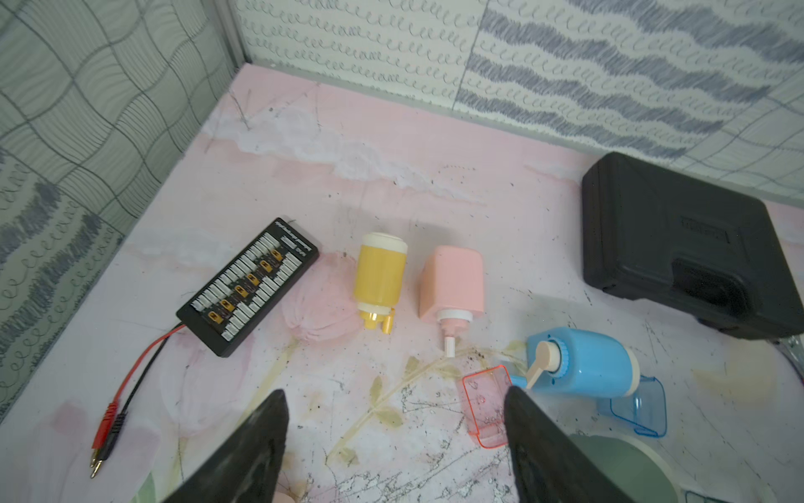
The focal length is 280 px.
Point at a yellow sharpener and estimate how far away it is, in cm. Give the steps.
Pixel: (378, 274)
Endpoints: (370, 329), (386, 234)
Span in pixels = sqrt((386 - 370)^2 + (329 - 234)^2) = 96 px
True span ≈ 8.8 cm
Depth = focal length * true span / span in pixels = 280 * 8.8 / 96 = 25.7 cm
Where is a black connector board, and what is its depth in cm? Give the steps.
Pixel: (248, 283)
Endpoints: (226, 265), (273, 307)
Span in pixels = sqrt((273 - 226)^2 + (307 - 265)^2) = 63 px
True span ≈ 7.0 cm
Depth = focal length * true span / span in pixels = 280 * 7.0 / 63 = 31.1 cm
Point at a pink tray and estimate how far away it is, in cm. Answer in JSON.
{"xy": [485, 404], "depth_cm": 30.6}
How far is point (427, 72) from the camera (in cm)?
47.3
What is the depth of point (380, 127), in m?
0.456
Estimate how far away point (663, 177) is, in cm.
39.1
